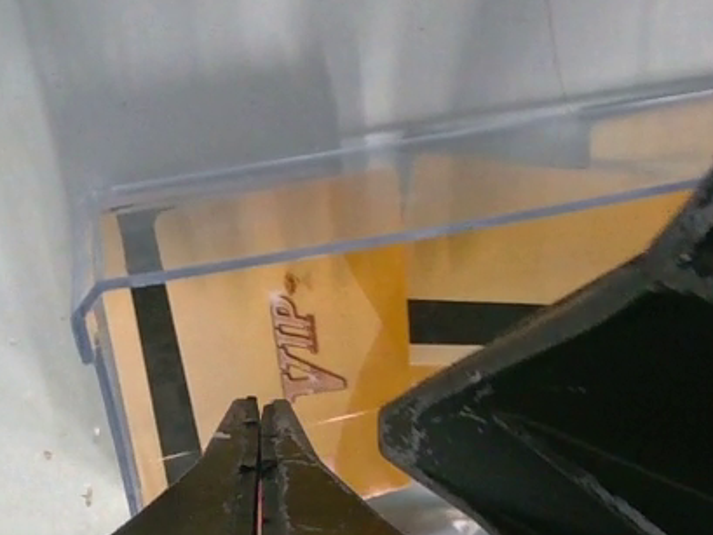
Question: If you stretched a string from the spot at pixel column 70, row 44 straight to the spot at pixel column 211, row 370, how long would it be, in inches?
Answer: 3.0 inches

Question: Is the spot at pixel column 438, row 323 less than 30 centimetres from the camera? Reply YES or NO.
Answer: YES

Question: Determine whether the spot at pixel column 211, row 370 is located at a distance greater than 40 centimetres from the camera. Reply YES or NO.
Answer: NO

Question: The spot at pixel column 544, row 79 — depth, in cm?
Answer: 19.6 centimetres

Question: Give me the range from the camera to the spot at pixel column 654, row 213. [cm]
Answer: 21.7 centimetres

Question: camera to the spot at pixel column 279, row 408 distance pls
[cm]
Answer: 13.8 centimetres

